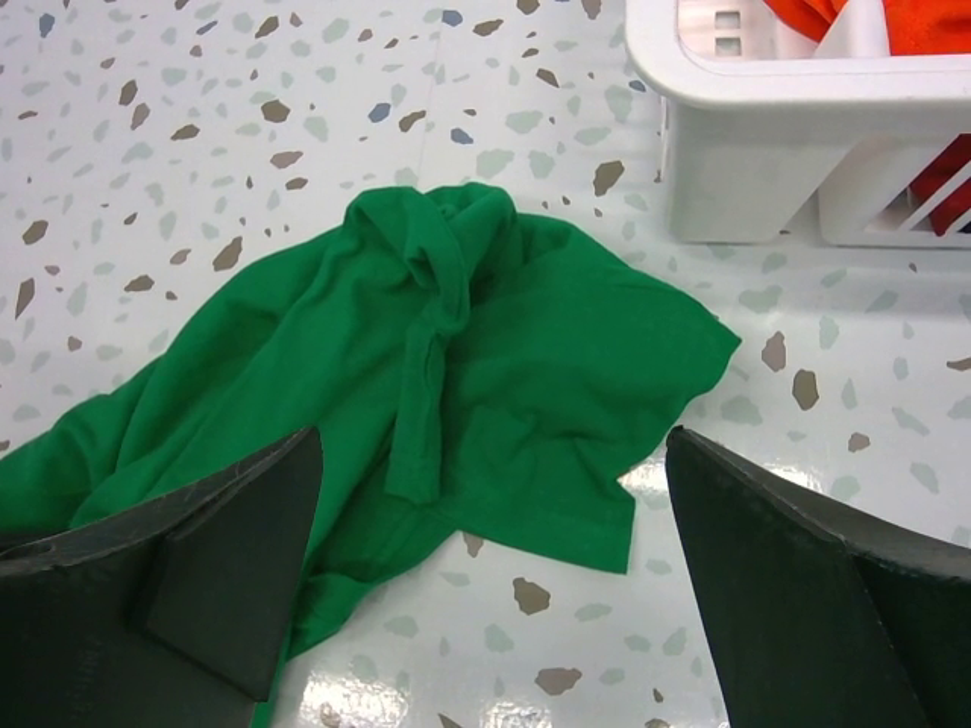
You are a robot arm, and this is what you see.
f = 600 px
Lining my fingers up with the fabric at (483, 367) takes a sideways move of 0.005 m to the left.
